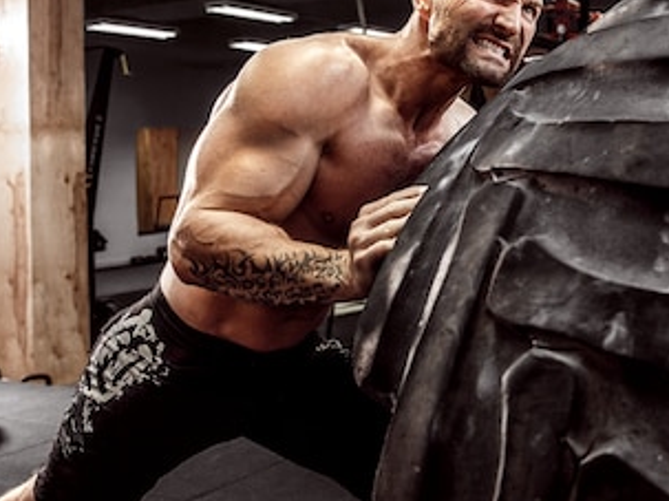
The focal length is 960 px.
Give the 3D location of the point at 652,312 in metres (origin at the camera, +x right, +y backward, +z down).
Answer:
(0.15, -0.43, 0.03)

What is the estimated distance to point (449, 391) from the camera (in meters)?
0.50

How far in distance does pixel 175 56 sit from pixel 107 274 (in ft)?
10.2

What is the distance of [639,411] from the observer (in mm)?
431

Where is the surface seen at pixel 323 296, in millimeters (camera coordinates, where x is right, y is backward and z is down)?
(-11, -1148, 55)

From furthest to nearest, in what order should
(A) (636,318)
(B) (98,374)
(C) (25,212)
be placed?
(C) (25,212) > (B) (98,374) > (A) (636,318)

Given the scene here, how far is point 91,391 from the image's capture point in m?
1.62

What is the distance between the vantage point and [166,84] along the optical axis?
13.1 metres

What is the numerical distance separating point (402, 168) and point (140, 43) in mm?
11680

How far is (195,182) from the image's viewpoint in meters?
1.45

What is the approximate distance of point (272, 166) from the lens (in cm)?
140

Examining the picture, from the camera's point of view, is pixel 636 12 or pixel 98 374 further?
pixel 98 374

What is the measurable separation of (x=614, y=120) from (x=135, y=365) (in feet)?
4.12

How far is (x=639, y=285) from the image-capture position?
0.44m

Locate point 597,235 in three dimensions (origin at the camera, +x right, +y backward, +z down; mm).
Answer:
(132, -468, -8)

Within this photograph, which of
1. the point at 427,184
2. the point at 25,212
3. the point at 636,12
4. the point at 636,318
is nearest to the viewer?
the point at 636,318

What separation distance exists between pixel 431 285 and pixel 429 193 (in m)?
0.08

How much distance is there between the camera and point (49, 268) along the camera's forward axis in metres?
4.82

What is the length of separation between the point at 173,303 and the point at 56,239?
3352 mm

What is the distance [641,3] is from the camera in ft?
1.80

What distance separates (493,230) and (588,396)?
11 cm

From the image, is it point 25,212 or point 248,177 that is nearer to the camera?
point 248,177

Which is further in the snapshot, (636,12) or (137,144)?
(137,144)
